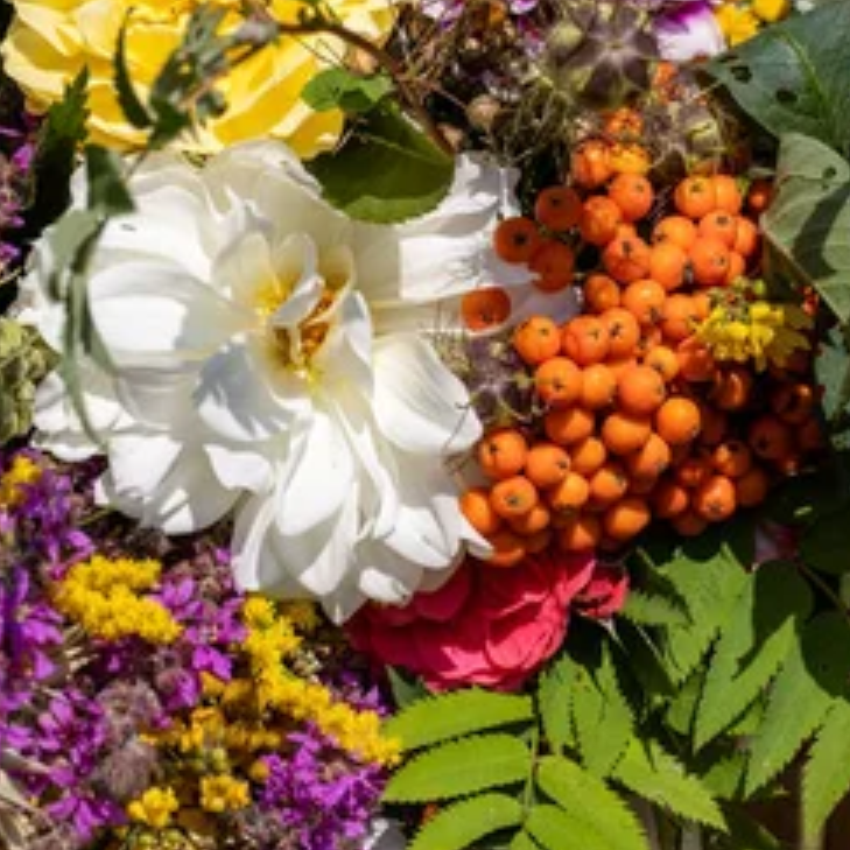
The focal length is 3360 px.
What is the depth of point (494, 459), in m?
0.676
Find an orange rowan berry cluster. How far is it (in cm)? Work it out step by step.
Location: (634, 365)
Edge pixels: (610, 547), (645, 159)
Apparent span = √((645 − 610)² + (547 − 159)²) = 390 px
Physical span ≈ 7.9 cm
Distance = focal length × physical span ÷ apparent span = 3360 × 7.9 ÷ 390 = 68.1 cm
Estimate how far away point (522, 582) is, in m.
0.695
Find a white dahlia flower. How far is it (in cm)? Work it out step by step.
Location: (278, 369)
Edge pixels: (82, 180), (463, 547)
Apparent span = √((463 − 82)² + (547 − 180)²) = 529 px
Physical span ≈ 10.6 cm
Distance = focal length × physical span ÷ apparent span = 3360 × 10.6 ÷ 529 = 67.3 cm
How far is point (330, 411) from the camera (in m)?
0.682
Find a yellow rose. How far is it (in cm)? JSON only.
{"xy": [155, 1], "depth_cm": 68.4}
